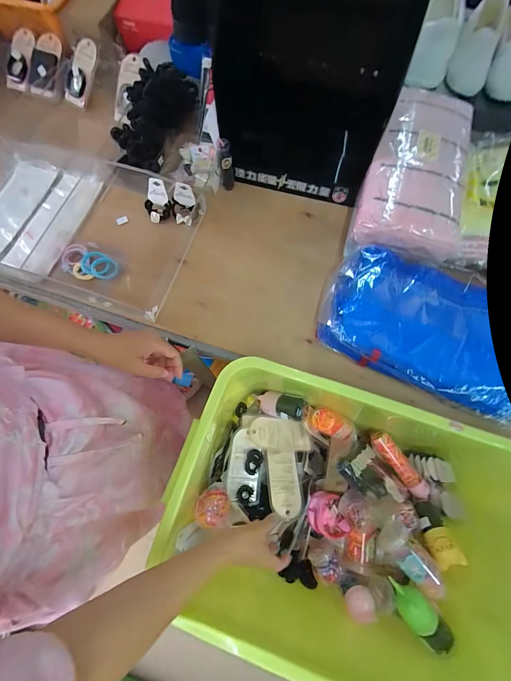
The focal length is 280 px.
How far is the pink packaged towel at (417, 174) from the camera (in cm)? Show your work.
Endpoints: (424, 89), (400, 250)
Physical span ≈ 29.6 cm
Apparent span = √((424 - 400)² + (250 - 89)²) = 163 px
Depth = focal length × physical span / apparent span = 280 × 29.6 / 163 = 50.8 cm
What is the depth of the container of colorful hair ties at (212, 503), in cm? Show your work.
Endpoints: (215, 482), (215, 529)
Physical span ≈ 8.5 cm
Apparent span = 529 - 482 = 47 px
Depth = focal length × physical span / apparent span = 280 × 8.5 / 47 = 50.6 cm
